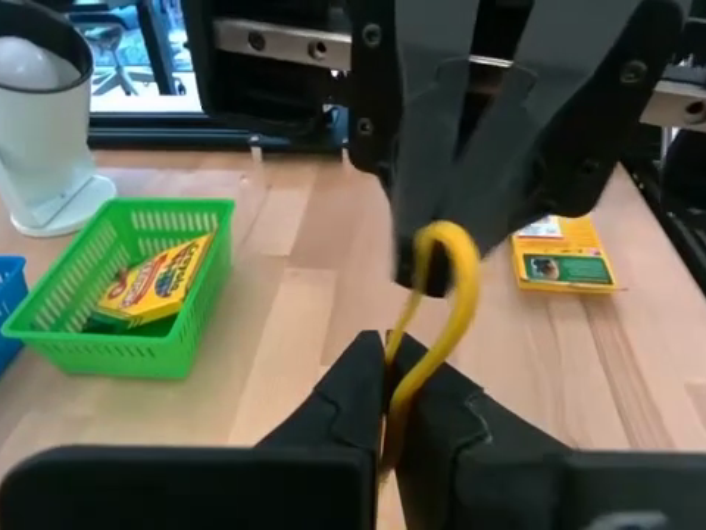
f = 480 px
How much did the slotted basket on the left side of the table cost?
I can't tell its price from the photo.
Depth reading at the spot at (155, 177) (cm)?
roughly 53.9 cm
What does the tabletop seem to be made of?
Wood
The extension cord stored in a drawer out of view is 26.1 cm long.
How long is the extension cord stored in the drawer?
26.1 cm
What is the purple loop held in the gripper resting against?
The loop is yellow, not purple.
